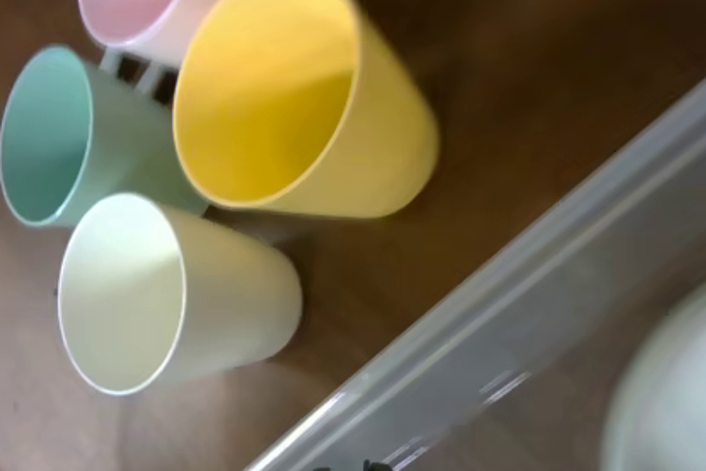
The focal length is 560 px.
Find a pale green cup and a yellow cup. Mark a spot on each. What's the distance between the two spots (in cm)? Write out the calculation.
Pale green cup: pixel (70, 93), depth ≈ 27.6 cm
Yellow cup: pixel (309, 139), depth ≈ 23.1 cm
Difference in the image plane ≈ 12.8 cm
Depth difference = 27.6 - 23.1 = 4.5 cm
Distance = √(difference in the image plane² + depth difference²) = √(12.8² + 4.5²) = 13.6 cm
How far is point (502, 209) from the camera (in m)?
0.217
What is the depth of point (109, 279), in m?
0.236
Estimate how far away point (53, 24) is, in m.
0.402
